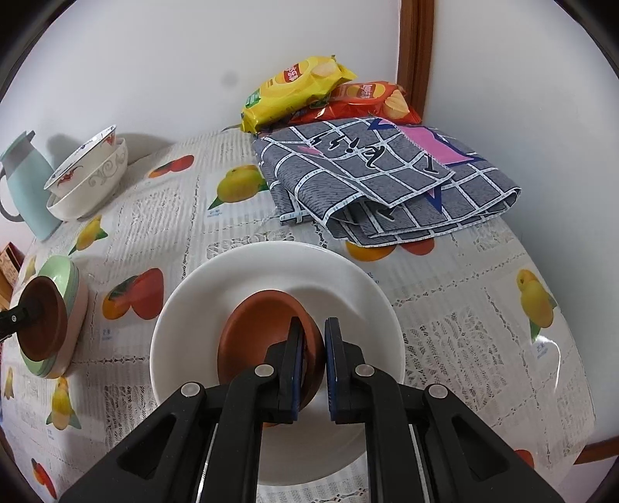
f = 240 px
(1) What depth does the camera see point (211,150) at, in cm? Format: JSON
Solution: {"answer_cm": 32.9}
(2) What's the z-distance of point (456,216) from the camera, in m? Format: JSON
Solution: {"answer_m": 0.196}
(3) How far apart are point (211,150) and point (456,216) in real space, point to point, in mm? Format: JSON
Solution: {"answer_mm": 360}
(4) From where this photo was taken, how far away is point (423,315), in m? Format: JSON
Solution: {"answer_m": 0.160}
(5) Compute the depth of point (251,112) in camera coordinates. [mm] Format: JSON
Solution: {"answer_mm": 294}
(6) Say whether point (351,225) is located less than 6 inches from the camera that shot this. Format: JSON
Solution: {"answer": false}
